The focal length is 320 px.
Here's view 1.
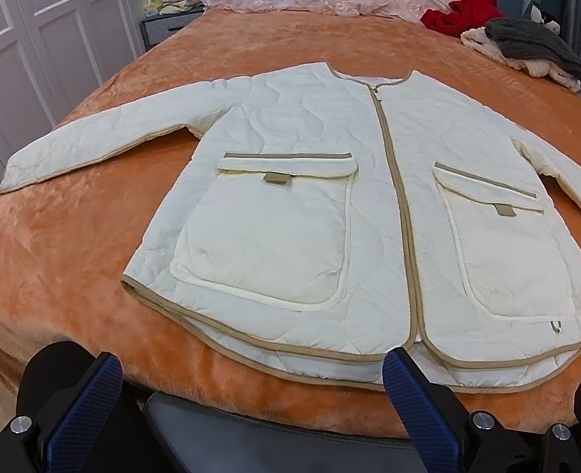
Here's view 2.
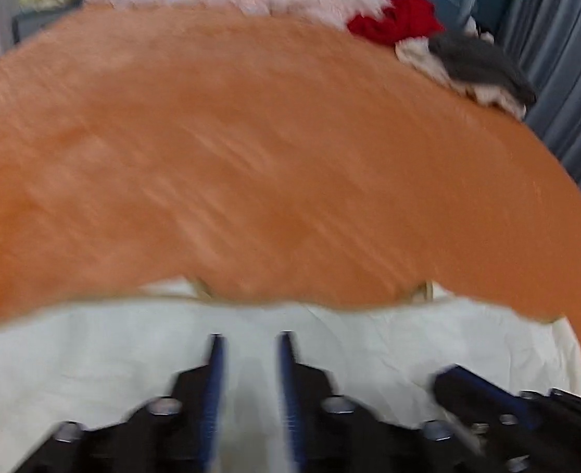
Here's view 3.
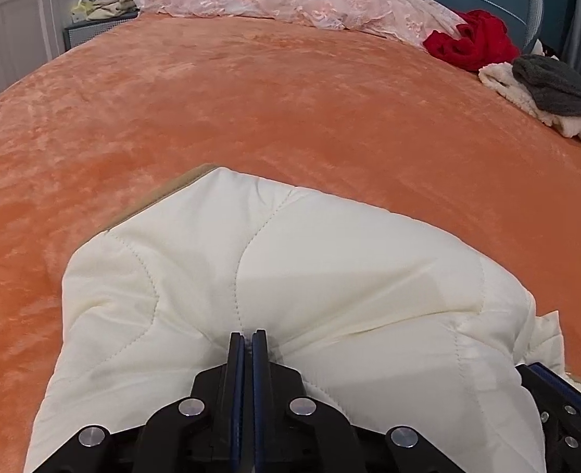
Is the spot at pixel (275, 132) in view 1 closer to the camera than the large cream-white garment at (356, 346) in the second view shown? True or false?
False
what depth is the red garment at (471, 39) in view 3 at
33.4 in
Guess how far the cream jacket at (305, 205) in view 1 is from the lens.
12.5 in
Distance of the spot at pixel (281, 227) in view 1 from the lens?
11.7 in
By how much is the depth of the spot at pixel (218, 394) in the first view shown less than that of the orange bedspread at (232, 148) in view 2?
4.1 in
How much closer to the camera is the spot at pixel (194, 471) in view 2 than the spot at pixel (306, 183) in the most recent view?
7.5 in
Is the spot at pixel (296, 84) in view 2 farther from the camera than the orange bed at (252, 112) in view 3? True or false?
True
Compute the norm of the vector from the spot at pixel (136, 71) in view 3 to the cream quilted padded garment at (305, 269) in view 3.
17.9 in
